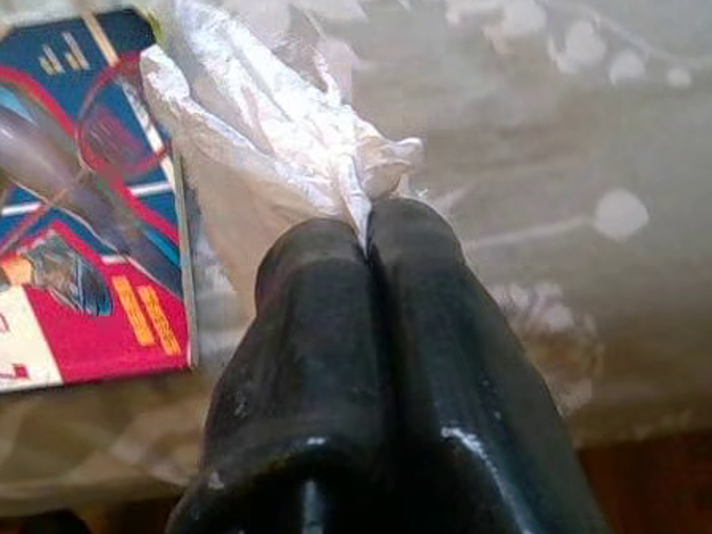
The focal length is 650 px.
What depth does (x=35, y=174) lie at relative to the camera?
0.820 feet

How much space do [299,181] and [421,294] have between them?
0.150 feet

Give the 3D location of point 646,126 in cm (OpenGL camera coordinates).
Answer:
(12.1, 5.8, -27.0)

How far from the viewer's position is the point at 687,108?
0.27 m

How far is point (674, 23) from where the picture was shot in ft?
0.91

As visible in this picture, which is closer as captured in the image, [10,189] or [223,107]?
[223,107]

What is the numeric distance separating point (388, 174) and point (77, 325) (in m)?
0.18

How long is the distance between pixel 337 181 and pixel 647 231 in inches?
7.97

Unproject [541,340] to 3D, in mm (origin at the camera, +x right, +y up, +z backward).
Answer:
(78, -32, -271)

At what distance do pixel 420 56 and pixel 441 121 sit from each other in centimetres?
3.0

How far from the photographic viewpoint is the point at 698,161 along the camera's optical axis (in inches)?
10.59

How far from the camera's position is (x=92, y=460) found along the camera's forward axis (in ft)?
0.89

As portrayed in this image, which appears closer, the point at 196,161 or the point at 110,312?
the point at 196,161

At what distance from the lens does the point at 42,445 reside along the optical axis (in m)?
0.27

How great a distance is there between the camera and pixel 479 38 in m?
0.28

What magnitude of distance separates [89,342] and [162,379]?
33 mm

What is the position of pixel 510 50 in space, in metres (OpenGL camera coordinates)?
(0.065, 0.091, -0.274)

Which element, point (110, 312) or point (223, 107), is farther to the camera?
point (110, 312)

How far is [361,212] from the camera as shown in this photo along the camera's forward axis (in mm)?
100

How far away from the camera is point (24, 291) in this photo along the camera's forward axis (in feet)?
0.80
